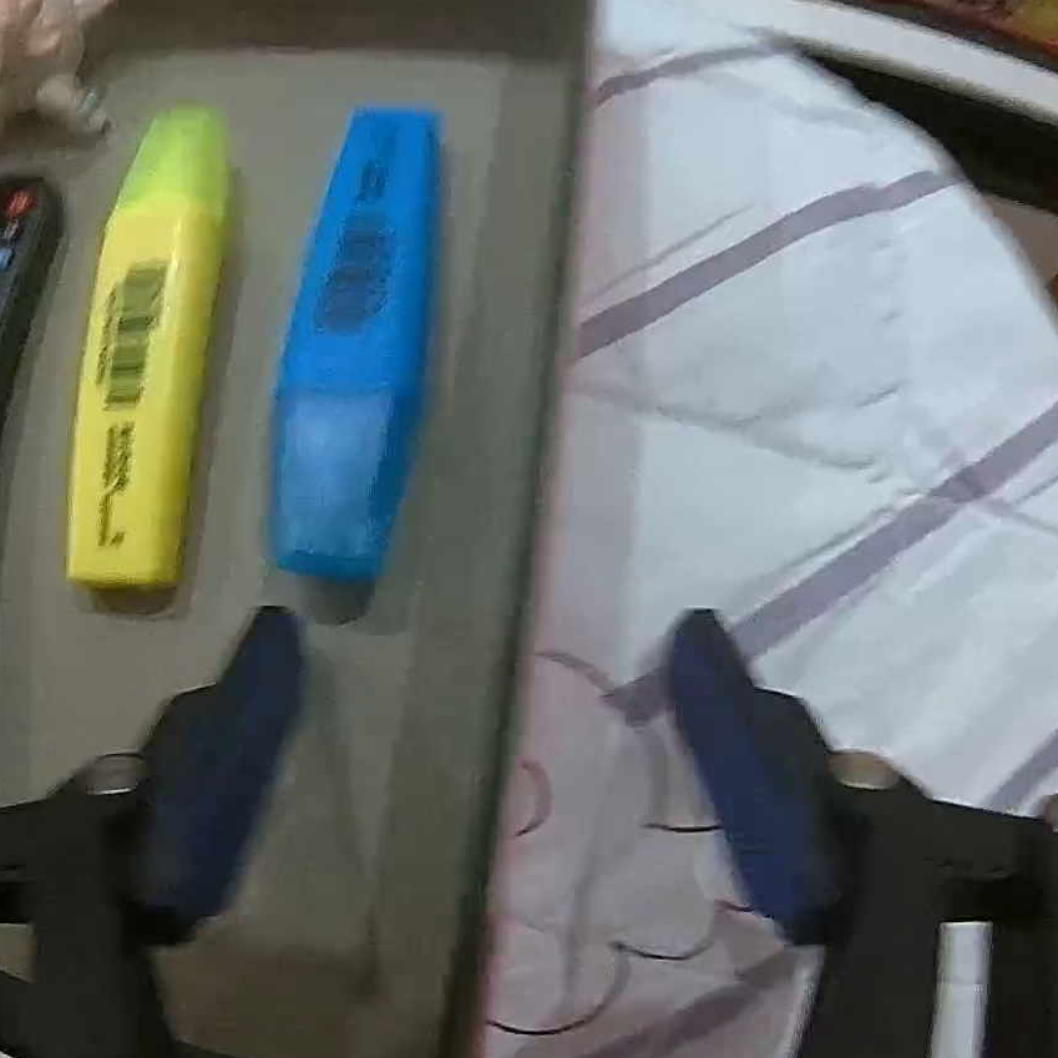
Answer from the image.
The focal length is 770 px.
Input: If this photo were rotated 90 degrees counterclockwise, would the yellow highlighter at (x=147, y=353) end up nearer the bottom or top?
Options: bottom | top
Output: bottom
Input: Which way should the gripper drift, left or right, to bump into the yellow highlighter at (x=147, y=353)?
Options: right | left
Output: left
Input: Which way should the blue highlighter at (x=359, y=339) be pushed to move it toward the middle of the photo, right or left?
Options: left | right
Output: right
